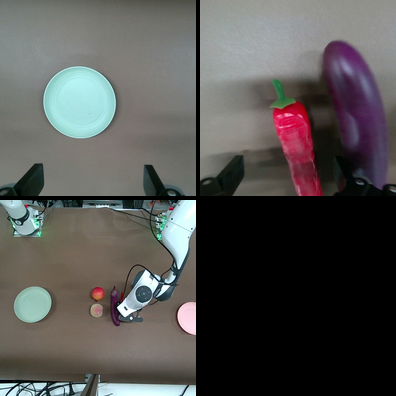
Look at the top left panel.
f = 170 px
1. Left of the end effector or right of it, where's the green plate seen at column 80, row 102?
left
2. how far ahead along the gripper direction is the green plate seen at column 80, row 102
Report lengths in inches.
15.4
